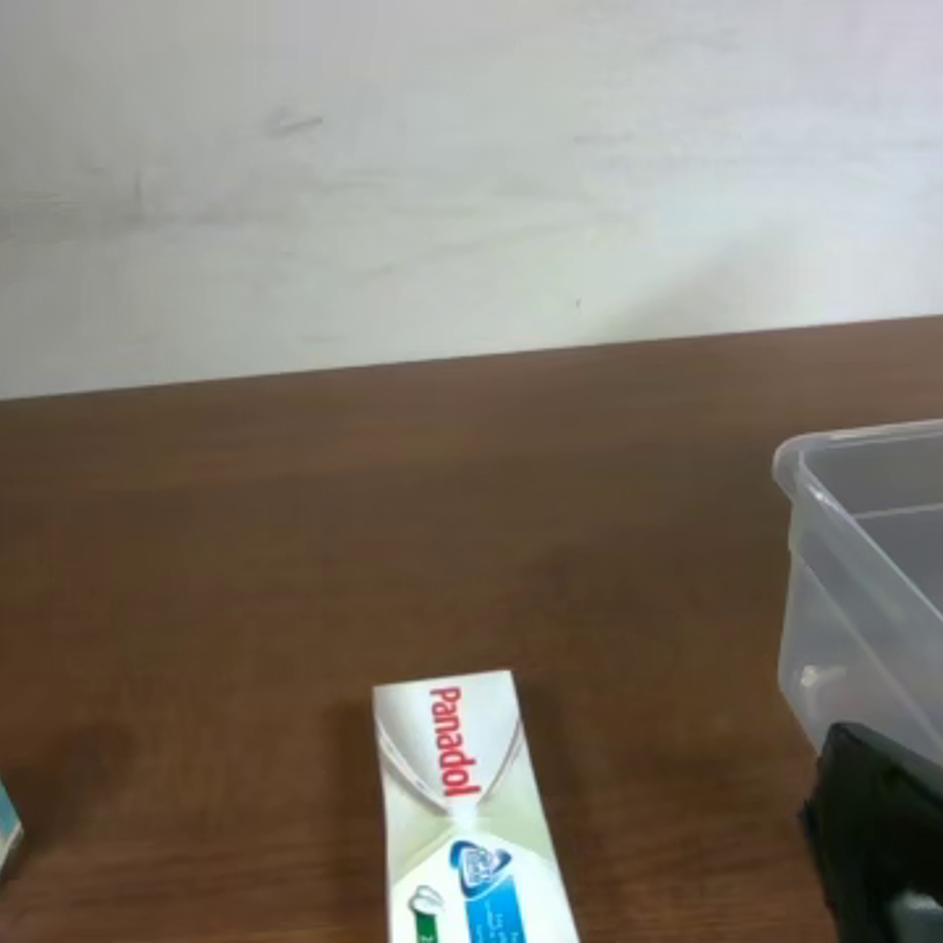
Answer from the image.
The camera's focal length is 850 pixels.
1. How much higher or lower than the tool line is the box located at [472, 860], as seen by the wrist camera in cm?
13.1 centimetres down.
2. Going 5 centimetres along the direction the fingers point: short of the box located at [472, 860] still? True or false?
True.
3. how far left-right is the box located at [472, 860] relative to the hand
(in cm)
1.9 centimetres to the right.
